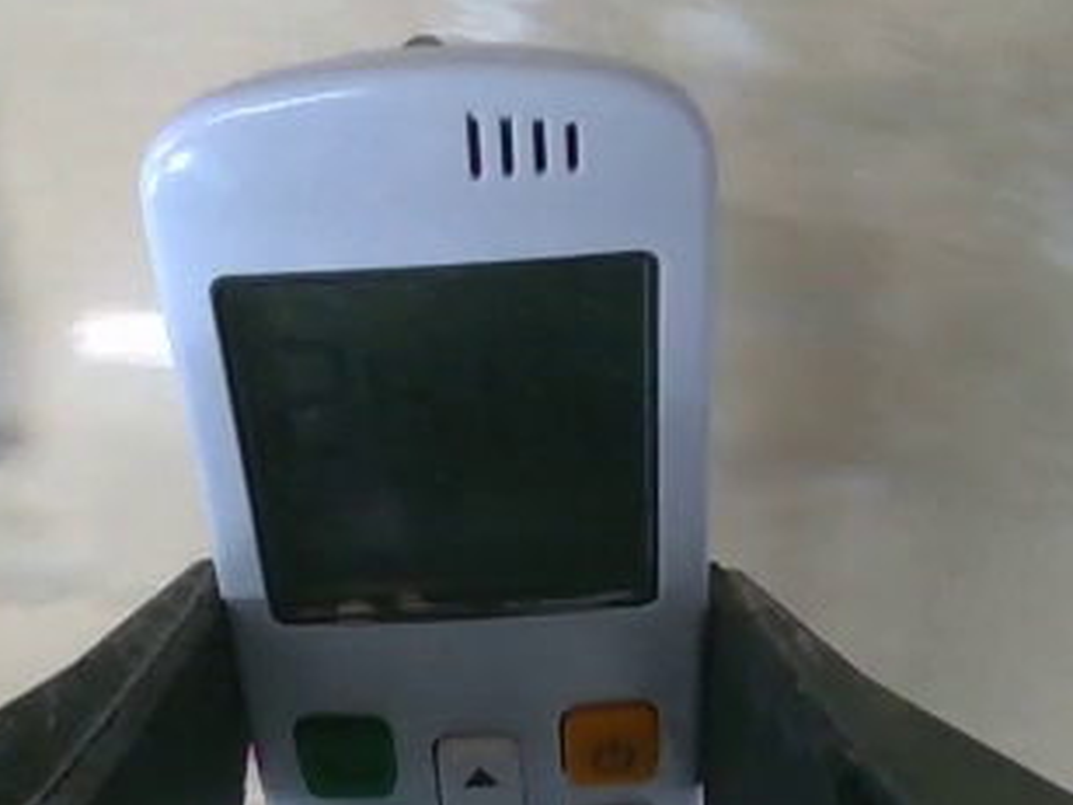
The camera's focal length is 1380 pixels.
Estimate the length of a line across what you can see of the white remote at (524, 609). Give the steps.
Real size ≈ 4.4 cm
Opposite edges: (228, 609), (701, 609)
Size in the image = 701 - 228 = 473 px
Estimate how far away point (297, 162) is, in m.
0.108
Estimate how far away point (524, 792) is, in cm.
13.7
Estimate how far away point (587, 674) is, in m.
0.130
